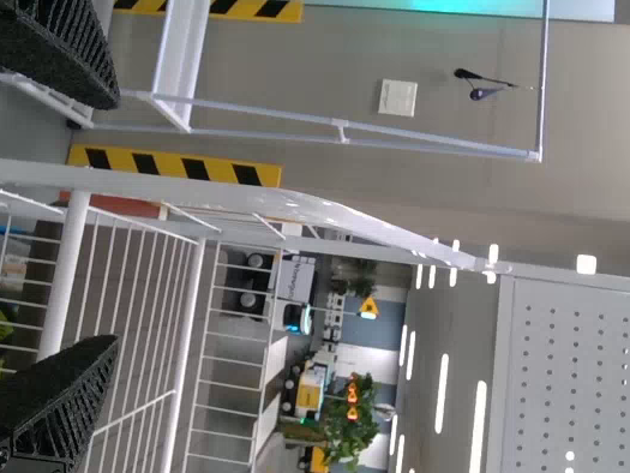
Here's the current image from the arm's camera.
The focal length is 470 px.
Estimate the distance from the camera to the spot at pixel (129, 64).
Roughly 1.70 metres
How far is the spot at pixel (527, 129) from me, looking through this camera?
Roughly 1.54 metres
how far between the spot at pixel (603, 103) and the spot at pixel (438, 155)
Roughly 0.56 metres
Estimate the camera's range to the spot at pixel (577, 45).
Roughly 1.57 metres
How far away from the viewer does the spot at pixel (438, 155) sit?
Roughly 1.56 metres
